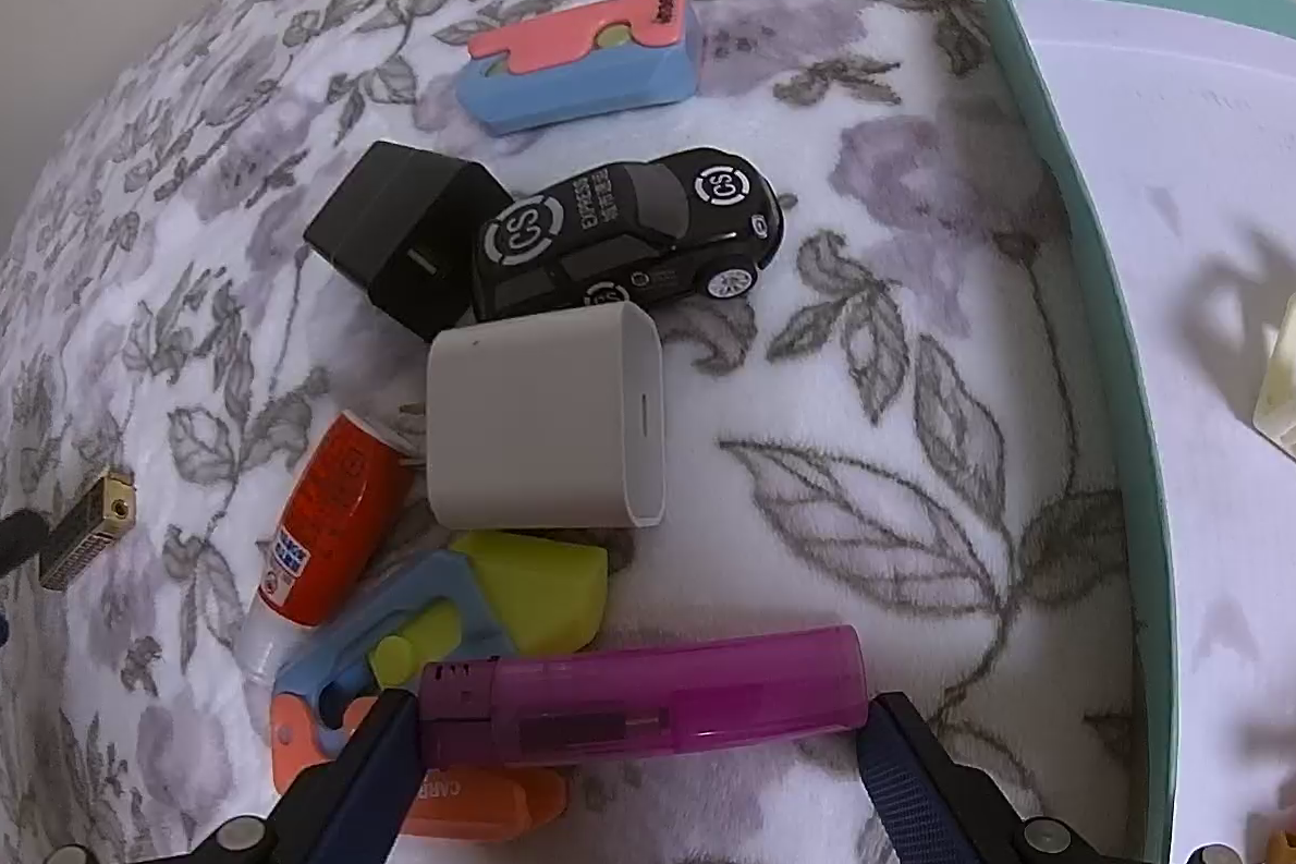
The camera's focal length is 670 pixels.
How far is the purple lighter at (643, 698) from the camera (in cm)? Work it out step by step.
True size ≈ 1.9 cm
Opposite edges: (639, 648), (649, 757)
Apparent size = sqrt((649 - 639)^2 + (757 - 648)^2) = 109 px
Distance from the camera = focal length * true size / apparent size = 670 * 1.9 / 109 = 11.7 cm
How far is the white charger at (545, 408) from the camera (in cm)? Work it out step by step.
True size ≈ 4.1 cm
Opposite edges: (545, 312), (545, 528)
Apparent size = 528 - 312 = 216 px
Distance from the camera = focal length * true size / apparent size = 670 * 4.1 / 216 = 12.7 cm
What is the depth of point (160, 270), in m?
0.239
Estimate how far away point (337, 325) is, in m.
0.185
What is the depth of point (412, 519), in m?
0.160
